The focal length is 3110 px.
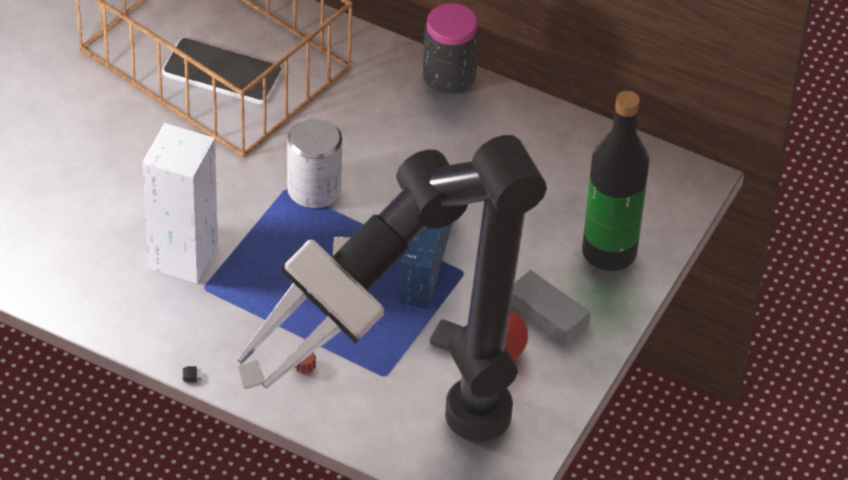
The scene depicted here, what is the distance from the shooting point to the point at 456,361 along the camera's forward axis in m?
3.957

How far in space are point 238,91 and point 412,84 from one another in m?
0.310

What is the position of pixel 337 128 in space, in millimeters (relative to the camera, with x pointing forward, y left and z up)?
(4227, 117, 151)

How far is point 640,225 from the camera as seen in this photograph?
4.189 metres

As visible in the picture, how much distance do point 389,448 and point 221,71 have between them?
0.698 meters

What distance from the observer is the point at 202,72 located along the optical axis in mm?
4425

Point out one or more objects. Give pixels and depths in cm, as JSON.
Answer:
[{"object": "box", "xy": [180, 202], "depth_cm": 406.7}, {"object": "jar", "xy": [450, 48], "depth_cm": 435.0}]

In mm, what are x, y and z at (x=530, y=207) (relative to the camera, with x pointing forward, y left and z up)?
(3706, -127, 39)

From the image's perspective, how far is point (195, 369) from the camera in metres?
4.078

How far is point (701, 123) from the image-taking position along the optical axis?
14.847 ft

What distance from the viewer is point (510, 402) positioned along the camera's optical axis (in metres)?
4.029

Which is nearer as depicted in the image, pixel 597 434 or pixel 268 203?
pixel 268 203

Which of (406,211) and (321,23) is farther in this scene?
(321,23)

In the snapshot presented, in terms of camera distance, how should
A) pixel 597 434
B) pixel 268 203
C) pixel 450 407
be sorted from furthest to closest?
pixel 597 434 → pixel 268 203 → pixel 450 407

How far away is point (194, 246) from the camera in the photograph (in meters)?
4.126

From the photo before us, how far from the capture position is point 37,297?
4.160 meters

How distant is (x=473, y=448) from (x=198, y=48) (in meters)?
0.796

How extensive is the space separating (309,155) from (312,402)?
352 mm
